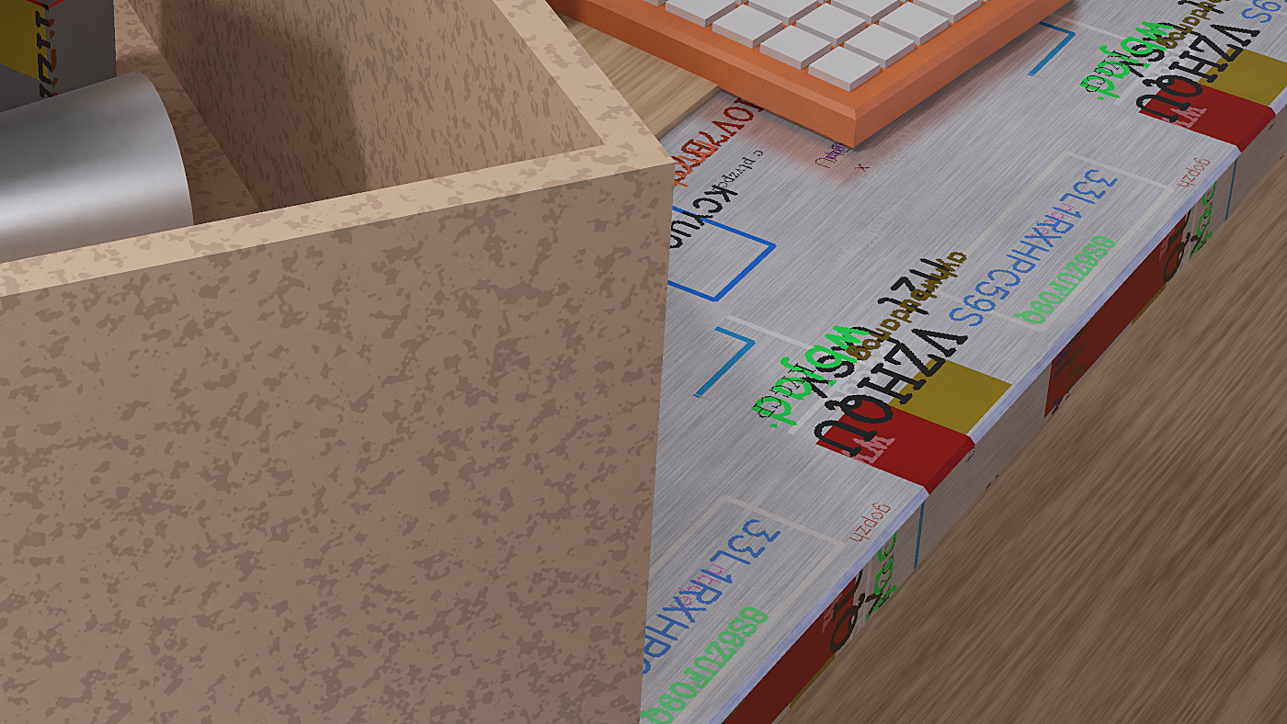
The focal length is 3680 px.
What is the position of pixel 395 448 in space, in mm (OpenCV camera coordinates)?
(-56, 20, 827)

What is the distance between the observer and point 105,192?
1.00m

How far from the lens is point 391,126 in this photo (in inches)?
37.73

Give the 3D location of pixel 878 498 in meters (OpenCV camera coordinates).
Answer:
(0.064, 0.037, 1.001)

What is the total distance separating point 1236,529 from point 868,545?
4.312 feet

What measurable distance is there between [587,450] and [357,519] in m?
0.06

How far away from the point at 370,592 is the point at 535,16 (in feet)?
0.46

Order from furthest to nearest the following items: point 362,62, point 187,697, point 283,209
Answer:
1. point 362,62
2. point 187,697
3. point 283,209

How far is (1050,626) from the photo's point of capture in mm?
2178

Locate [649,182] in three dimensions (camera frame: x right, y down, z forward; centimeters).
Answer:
(0.1, -4.0, 81.4)

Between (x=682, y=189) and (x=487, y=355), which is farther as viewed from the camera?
(x=682, y=189)

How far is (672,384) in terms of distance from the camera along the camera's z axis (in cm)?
103.9

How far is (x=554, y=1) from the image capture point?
1.20 metres

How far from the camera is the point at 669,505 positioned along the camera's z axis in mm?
994

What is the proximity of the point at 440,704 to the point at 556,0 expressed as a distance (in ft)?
1.23

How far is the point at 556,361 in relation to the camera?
832mm

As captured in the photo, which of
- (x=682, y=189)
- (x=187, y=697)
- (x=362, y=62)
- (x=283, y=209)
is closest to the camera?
(x=283, y=209)

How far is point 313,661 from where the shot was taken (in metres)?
0.85

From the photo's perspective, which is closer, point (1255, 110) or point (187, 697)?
point (187, 697)

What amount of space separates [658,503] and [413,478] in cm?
17.1

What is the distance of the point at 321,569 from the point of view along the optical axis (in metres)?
0.84

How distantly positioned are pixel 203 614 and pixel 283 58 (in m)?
0.25

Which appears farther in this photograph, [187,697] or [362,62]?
[362,62]
